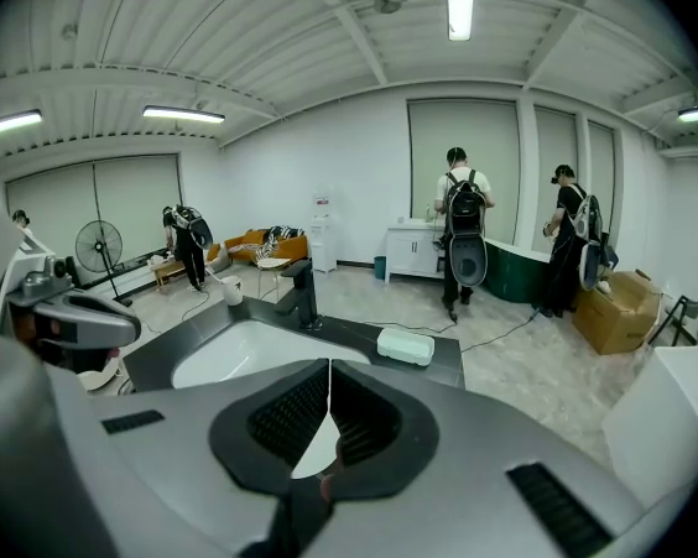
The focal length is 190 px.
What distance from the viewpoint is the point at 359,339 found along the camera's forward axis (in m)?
0.460

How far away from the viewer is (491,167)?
1.960 m

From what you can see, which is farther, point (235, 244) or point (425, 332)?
point (235, 244)

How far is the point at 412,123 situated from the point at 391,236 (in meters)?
1.724

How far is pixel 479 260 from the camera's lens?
1502mm

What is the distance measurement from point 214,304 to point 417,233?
2149mm

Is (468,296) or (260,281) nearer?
(468,296)

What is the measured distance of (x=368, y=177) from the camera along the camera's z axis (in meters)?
2.555

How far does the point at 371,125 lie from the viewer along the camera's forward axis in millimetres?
2222

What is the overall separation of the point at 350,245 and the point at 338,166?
128.7 cm

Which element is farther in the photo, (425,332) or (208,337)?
(425,332)

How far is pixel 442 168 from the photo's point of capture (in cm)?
222.8

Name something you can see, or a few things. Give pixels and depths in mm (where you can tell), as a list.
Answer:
- white box (406,348): 392 mm
- cardboard box (616,311)

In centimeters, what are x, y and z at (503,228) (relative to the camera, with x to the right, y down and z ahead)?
(217.9, -68.4, 219.0)

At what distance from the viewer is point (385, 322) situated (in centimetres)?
175.1

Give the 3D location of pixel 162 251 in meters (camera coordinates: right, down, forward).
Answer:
(-3.759, -0.520, 2.715)

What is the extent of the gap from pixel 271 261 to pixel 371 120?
2.447 meters

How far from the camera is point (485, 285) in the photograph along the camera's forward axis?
2.261 m
